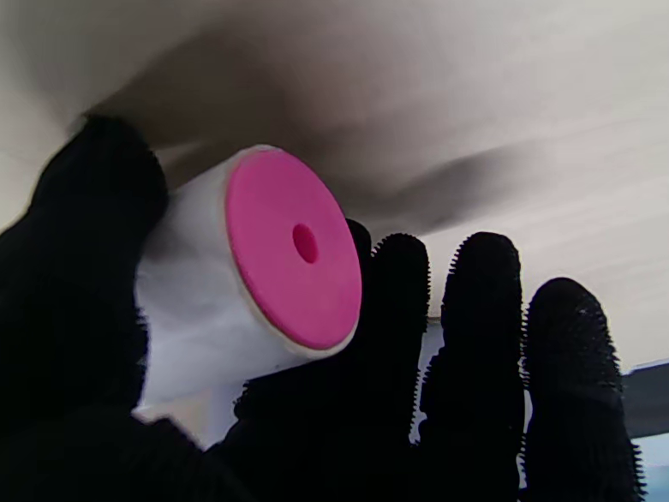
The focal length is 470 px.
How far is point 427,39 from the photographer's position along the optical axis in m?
0.09

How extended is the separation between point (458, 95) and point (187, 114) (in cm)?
6.0

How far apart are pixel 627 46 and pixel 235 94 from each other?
0.09 m

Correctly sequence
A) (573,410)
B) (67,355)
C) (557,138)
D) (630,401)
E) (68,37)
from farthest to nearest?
(630,401) → (557,138) → (573,410) → (68,37) → (67,355)

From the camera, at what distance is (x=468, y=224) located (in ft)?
0.50

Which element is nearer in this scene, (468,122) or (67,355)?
(67,355)

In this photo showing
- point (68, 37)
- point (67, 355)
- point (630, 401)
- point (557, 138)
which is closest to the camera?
point (67, 355)

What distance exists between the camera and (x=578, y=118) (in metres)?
0.12

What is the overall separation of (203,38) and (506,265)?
86 millimetres

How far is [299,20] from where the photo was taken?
3.32 inches

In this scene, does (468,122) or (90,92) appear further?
(468,122)

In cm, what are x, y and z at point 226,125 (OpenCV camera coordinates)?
(-2.4, -2.8, 10.2)

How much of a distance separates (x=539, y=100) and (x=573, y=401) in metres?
0.07

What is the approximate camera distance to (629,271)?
21.0 centimetres

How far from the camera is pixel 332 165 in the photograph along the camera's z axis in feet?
0.39

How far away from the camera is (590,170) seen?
0.455 feet

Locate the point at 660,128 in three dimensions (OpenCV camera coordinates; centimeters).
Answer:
(8.8, -3.3, 12.7)

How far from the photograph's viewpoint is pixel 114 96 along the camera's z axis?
0.09 metres

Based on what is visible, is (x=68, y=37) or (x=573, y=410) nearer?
(x=68, y=37)

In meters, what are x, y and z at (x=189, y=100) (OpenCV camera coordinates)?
(-0.030, -0.031, 0.095)

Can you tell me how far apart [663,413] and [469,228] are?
45.0 centimetres

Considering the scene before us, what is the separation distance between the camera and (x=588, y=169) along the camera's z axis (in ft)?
0.45

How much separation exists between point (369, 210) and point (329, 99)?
1.75 inches
